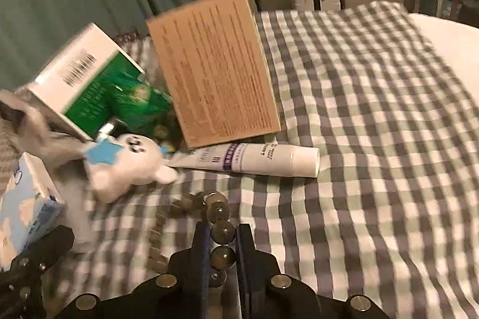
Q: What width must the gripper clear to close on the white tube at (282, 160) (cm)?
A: 2.0 centimeters
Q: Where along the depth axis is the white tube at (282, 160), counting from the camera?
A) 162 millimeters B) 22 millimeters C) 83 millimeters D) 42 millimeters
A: A
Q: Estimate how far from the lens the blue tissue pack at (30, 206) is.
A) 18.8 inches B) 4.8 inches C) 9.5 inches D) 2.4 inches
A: B
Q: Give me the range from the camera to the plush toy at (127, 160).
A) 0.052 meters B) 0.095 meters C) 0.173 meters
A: C
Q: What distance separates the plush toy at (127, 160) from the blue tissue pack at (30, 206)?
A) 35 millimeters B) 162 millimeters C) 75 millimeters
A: C
